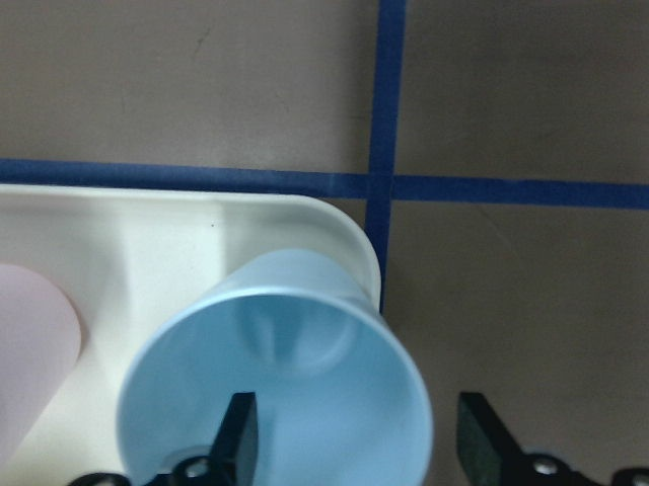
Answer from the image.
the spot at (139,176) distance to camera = 184 mm
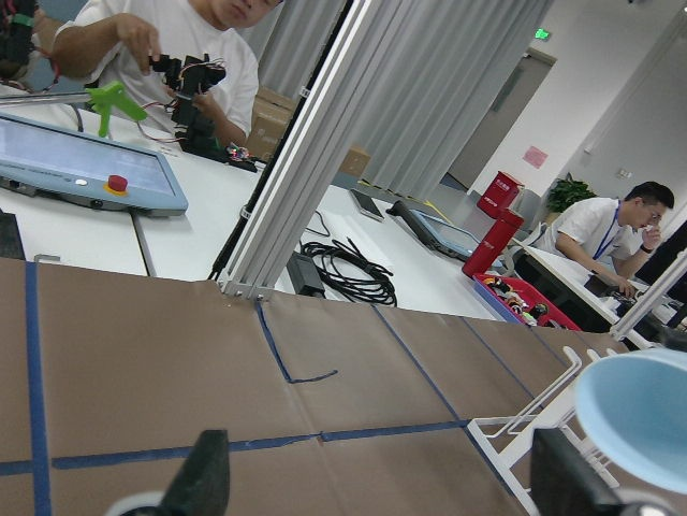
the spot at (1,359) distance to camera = 399 mm
